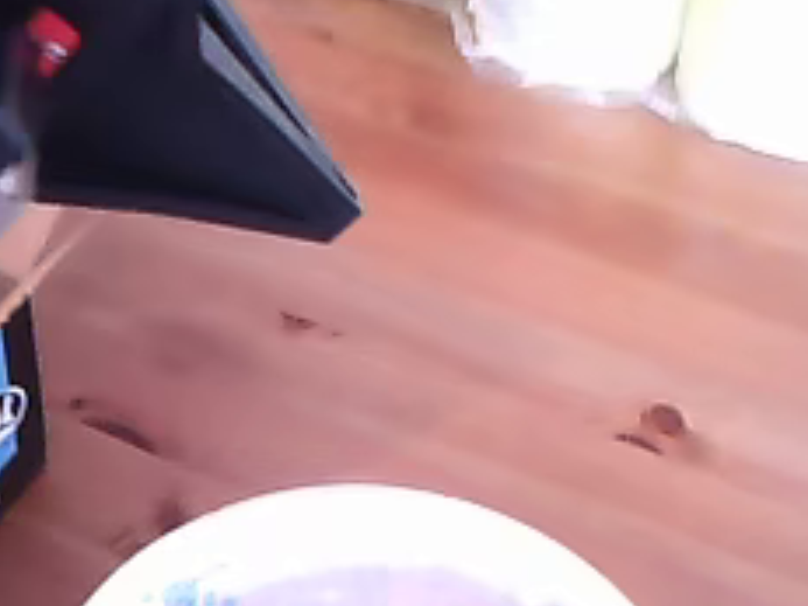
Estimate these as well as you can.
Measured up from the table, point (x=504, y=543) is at 3 cm.
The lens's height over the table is 42 cm.
